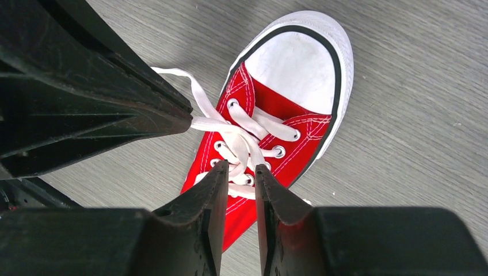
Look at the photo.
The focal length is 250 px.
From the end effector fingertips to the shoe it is 1.6 in.
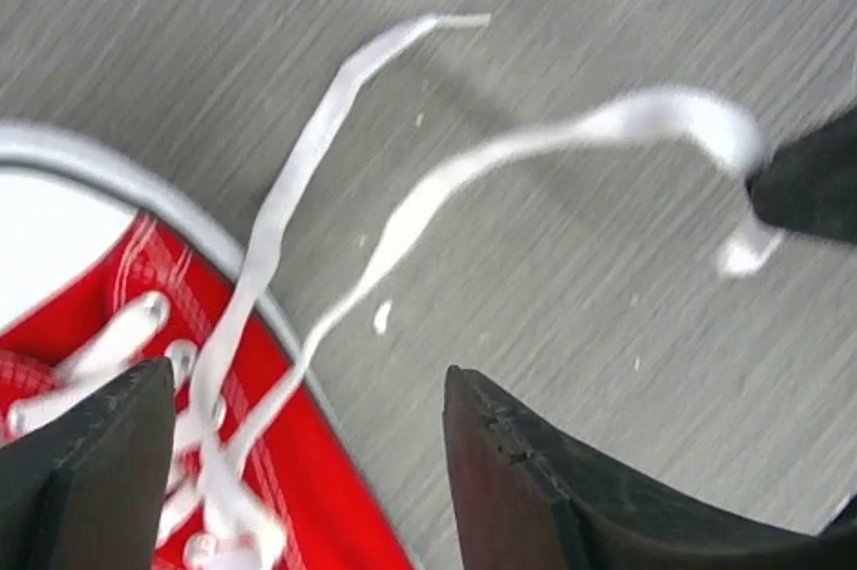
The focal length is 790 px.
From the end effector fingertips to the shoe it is 3.8 in.
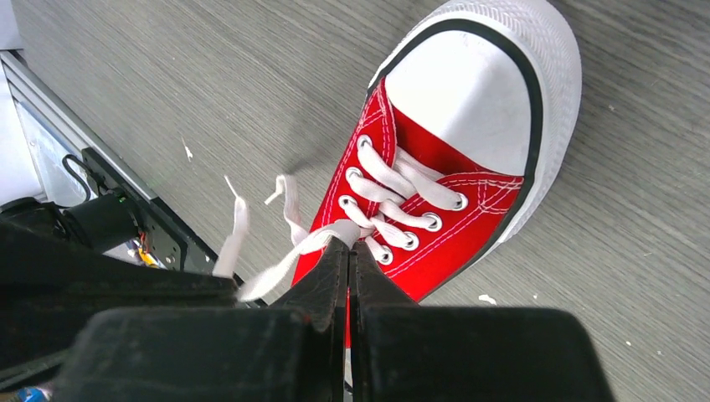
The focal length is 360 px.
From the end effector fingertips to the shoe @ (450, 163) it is 2.1 in.
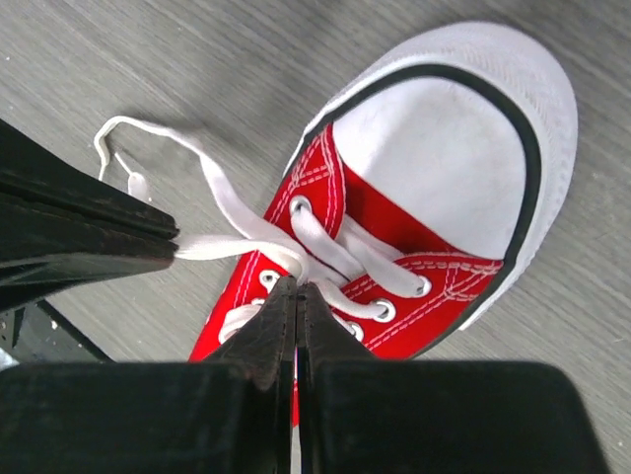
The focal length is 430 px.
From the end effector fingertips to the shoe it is 1.7 in.
